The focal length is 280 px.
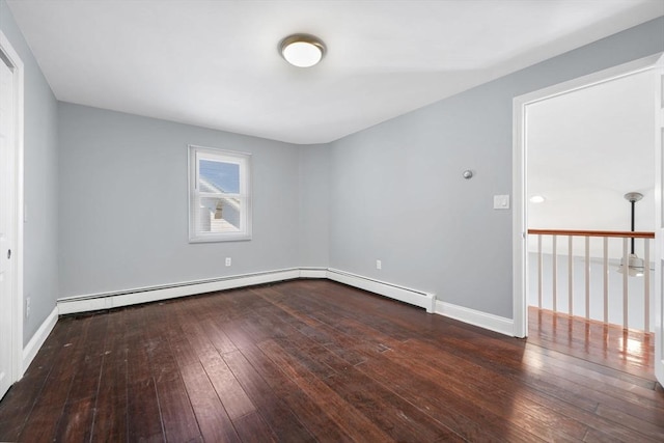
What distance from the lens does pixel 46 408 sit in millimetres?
1553

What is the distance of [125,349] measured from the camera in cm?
226

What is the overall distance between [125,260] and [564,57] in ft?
15.8

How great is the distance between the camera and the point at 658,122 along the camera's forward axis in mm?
1782

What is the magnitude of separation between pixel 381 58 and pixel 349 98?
0.77m

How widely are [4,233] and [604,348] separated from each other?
4.28 metres

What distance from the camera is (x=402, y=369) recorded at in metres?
1.95

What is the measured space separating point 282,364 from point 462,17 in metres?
2.64

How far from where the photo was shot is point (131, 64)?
2.34 metres

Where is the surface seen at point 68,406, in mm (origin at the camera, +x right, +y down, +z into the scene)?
(-1472, 1034, 1572)

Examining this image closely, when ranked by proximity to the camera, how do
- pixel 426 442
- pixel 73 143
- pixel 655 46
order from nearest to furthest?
pixel 426 442
pixel 655 46
pixel 73 143

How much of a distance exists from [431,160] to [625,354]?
228 centimetres

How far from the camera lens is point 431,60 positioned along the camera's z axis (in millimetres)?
2303

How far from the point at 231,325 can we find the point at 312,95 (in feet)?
8.13

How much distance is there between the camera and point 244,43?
6.75 feet

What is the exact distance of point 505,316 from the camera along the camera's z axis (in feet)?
8.36

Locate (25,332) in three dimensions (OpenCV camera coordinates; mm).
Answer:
(-2219, 804, 2033)

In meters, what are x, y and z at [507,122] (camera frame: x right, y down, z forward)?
(1.58, -0.89, 2.53)

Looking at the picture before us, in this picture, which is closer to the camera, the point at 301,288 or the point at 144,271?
the point at 144,271

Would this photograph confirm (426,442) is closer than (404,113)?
Yes

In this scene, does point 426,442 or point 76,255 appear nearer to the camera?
point 426,442

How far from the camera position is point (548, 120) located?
3.44 m

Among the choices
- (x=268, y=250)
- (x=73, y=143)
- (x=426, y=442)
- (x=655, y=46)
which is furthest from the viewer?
(x=268, y=250)
